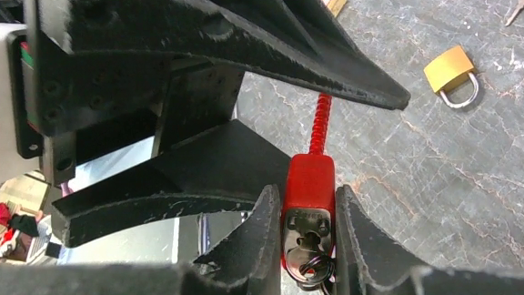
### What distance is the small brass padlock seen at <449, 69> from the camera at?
12.8 in.

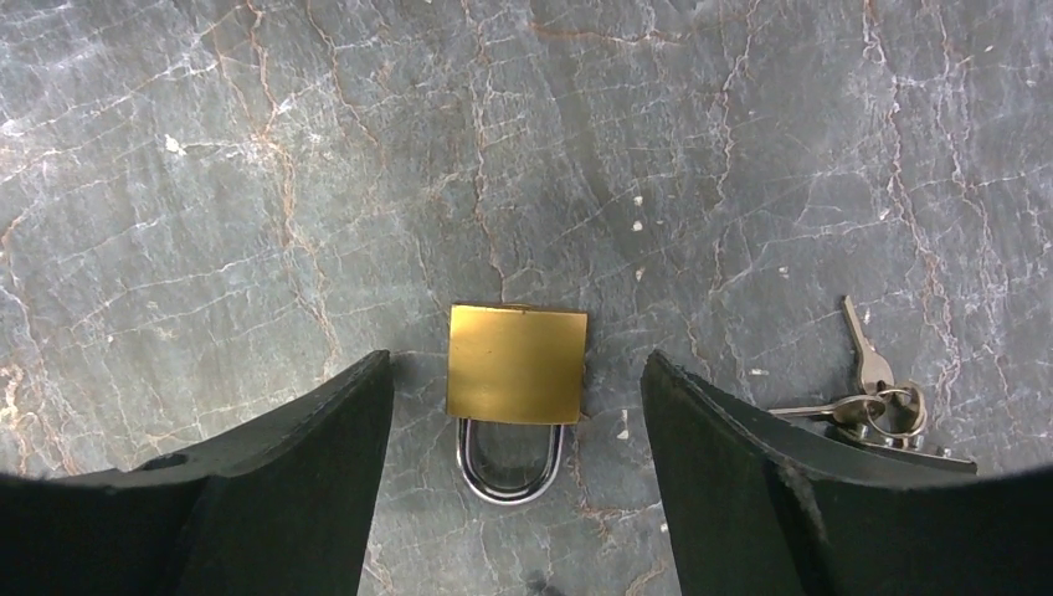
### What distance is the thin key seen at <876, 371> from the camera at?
6.1 in.

